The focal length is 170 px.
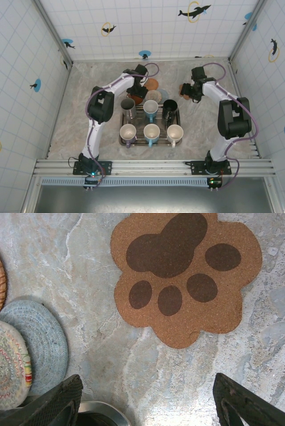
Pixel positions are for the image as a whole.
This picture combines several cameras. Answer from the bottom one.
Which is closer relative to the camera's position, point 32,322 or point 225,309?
point 225,309

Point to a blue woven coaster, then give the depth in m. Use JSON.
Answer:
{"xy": [40, 341], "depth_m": 0.191}

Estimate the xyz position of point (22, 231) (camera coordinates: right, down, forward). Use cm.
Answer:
(-13.2, -9.7, 18.7)

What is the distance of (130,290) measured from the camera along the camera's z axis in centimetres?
15.2

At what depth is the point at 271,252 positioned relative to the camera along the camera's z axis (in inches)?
4.88

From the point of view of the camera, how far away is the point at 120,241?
0.495 ft

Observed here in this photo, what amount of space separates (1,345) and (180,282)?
209mm

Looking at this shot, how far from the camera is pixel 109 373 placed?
0.567 feet

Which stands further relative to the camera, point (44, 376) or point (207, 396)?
point (44, 376)

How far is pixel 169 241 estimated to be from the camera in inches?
5.43

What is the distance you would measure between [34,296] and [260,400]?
0.215m

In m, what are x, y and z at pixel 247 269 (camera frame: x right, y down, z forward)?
(0.074, -0.036, 0.124)

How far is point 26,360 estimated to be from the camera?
0.615 ft

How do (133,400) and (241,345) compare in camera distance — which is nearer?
(241,345)

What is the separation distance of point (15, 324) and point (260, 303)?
0.800ft

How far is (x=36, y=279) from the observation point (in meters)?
0.188

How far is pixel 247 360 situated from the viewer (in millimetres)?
136

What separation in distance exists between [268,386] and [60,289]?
0.678ft

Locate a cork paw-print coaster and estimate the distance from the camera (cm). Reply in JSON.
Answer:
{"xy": [187, 279], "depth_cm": 13.7}
